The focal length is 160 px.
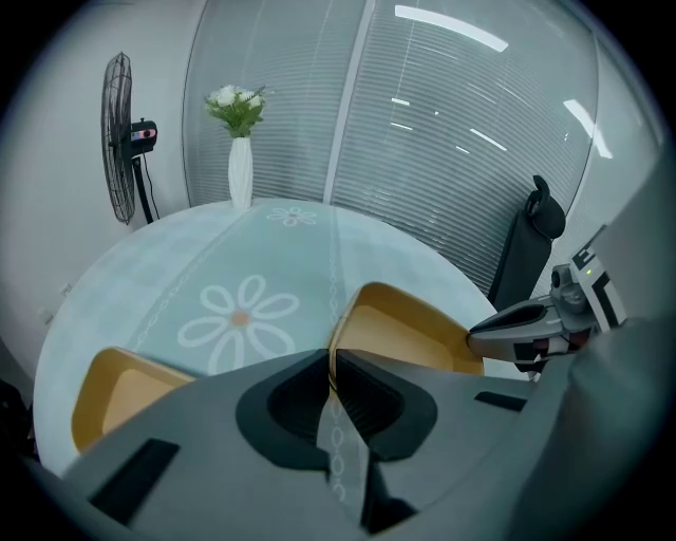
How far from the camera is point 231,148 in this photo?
328 mm

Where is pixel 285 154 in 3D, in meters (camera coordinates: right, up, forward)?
(-0.226, 0.513, 0.595)

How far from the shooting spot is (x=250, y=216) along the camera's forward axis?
1.374ft

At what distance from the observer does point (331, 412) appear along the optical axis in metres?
0.13

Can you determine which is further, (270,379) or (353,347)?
(353,347)

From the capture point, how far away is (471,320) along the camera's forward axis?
27.0 centimetres

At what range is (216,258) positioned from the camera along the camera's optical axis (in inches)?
10.05

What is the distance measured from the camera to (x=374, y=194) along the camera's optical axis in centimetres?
60.8

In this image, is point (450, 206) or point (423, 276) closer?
point (423, 276)

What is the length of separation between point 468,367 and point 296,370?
0.20 metres

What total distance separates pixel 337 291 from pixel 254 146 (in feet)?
2.70

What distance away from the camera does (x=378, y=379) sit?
6.7 centimetres

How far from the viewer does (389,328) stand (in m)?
0.17

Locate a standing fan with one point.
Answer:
(125, 148)

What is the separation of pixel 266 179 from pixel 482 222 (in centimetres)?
100.0

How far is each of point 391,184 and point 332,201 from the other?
0.26 metres

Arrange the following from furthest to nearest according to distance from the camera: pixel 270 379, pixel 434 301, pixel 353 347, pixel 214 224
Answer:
pixel 214 224
pixel 434 301
pixel 353 347
pixel 270 379

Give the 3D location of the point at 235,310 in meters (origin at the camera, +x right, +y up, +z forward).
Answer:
(-0.136, -0.053, 0.189)

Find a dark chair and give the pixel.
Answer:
(528,248)
